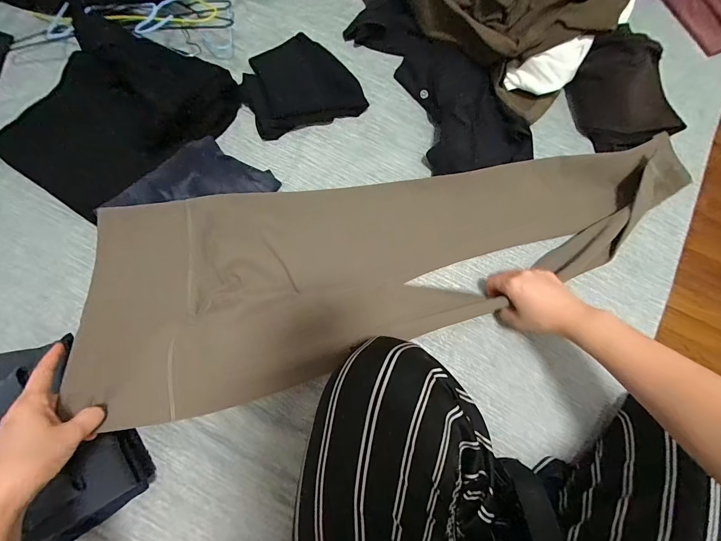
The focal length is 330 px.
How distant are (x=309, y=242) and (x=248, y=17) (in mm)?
460

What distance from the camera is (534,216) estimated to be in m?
0.545

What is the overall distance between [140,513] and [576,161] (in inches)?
31.03

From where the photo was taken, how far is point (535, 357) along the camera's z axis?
482mm

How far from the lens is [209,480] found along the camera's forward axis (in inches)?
17.27

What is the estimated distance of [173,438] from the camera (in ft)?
1.462

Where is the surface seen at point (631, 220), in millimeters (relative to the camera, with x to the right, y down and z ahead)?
(412, -76, 508)

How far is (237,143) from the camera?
0.553 metres

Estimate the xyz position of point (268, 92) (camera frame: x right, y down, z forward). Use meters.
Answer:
(-0.156, -0.300, 0.564)

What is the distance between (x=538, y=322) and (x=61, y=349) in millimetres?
560

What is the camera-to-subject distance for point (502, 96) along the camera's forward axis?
1.873ft

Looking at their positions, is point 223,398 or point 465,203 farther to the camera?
point 465,203

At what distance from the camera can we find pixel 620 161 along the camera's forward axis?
0.515 m

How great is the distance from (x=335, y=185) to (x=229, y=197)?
0.162m

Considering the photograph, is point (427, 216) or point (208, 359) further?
point (427, 216)

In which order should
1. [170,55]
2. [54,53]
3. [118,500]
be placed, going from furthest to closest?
[54,53] > [170,55] > [118,500]

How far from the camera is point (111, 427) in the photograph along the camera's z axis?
36.3 centimetres

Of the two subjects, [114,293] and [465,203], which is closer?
[114,293]

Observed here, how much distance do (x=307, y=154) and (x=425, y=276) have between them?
0.912 feet

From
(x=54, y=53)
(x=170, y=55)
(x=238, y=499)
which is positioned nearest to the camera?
(x=238, y=499)

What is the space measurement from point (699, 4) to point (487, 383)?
0.811 metres

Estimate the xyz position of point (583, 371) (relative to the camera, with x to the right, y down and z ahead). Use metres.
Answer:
(0.320, 0.144, 0.478)

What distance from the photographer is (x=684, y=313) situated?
1.025 m
